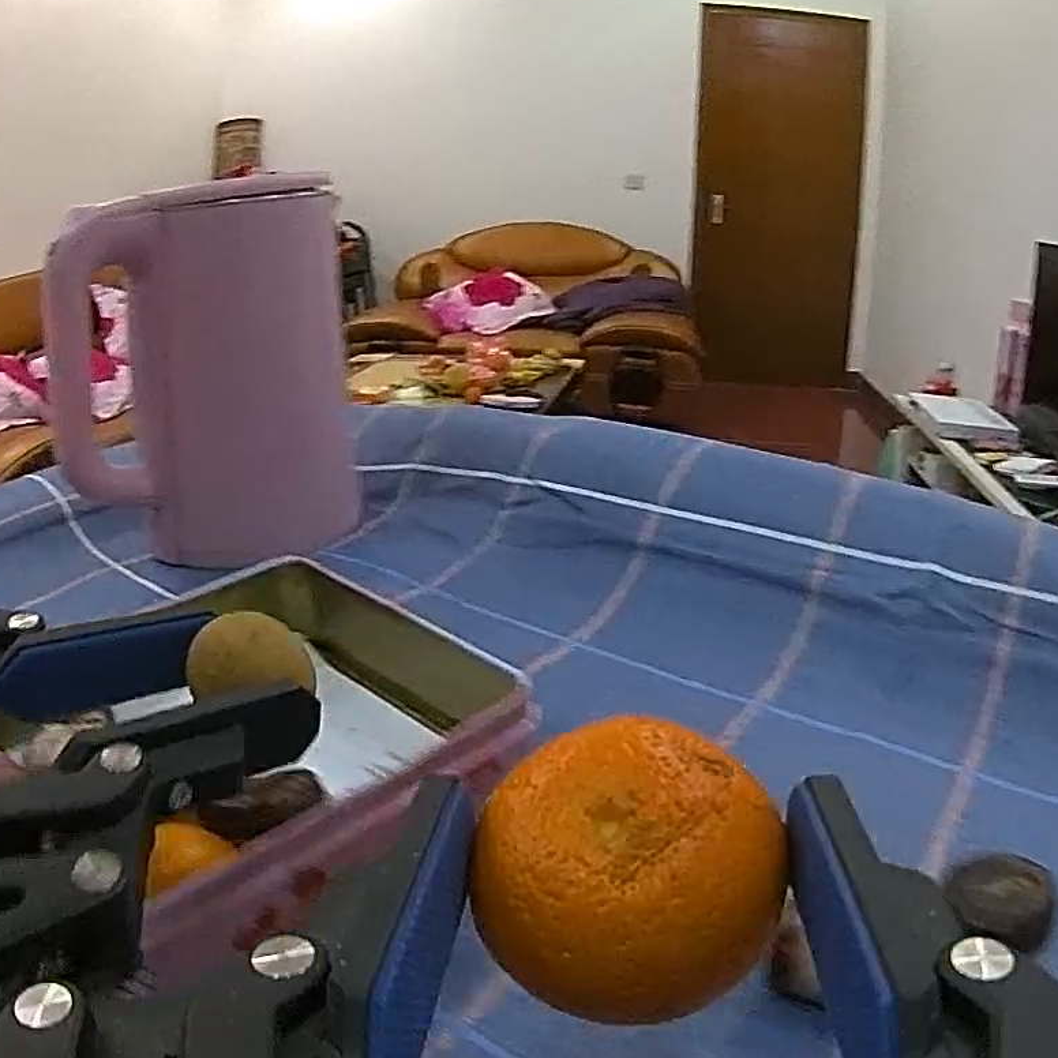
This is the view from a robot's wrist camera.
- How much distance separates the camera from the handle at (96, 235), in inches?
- 13.0 in
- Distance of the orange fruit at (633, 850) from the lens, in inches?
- 4.1 in
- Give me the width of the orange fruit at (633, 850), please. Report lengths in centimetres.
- 4.3 cm
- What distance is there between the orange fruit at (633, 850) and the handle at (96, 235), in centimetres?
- 40.4 cm
